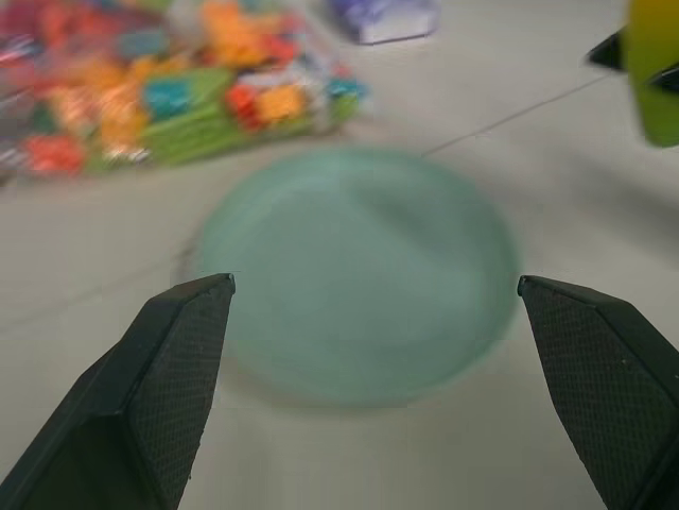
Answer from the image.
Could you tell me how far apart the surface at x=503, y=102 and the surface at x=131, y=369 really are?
16.7 inches

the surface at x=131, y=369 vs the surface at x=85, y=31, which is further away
The surface at x=85, y=31

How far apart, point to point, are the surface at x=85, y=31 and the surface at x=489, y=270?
14.0 inches

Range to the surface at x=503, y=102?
15.8 inches

